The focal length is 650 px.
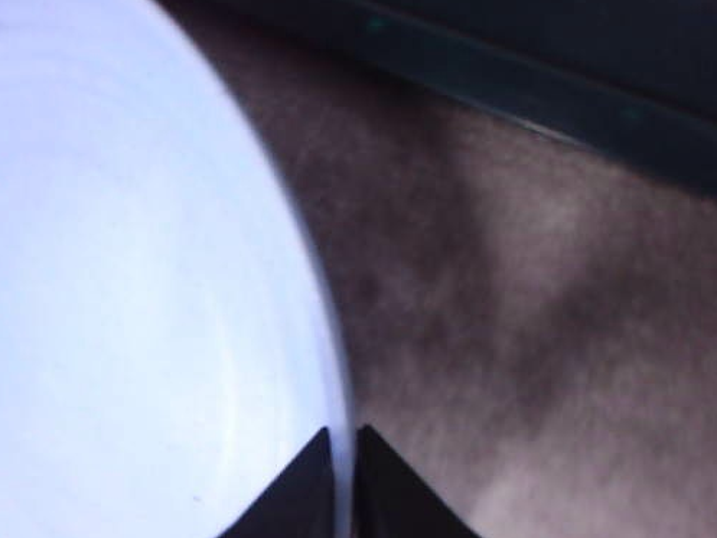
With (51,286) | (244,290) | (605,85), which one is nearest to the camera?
(605,85)

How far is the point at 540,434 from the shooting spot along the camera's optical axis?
4.99 inches

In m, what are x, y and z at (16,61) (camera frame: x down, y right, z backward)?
(-0.046, -0.076, -0.144)

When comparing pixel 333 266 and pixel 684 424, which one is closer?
pixel 684 424

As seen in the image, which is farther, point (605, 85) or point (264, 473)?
point (264, 473)

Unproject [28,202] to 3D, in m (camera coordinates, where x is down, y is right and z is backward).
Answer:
(-0.016, -0.079, -0.155)

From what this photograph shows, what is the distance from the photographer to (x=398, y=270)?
0.135 m

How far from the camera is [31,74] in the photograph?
0.472 ft

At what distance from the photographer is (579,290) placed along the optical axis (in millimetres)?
121

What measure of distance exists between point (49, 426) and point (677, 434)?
0.144 meters

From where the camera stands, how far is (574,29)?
113 millimetres

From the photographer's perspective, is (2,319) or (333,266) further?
(2,319)

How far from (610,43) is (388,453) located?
0.253ft

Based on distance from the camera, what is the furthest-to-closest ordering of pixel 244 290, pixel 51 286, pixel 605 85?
1. pixel 51 286
2. pixel 244 290
3. pixel 605 85

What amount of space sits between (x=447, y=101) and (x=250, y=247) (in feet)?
0.157

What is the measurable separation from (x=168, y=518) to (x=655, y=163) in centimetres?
12.5

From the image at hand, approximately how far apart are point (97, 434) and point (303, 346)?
0.066m

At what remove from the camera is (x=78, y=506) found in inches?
6.34

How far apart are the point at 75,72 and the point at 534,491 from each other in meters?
0.128

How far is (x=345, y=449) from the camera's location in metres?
0.107

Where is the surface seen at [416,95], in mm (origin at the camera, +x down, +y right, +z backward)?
(-34, 11, -129)

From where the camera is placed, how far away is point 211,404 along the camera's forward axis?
0.140 metres

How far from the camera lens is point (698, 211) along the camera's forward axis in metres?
0.111
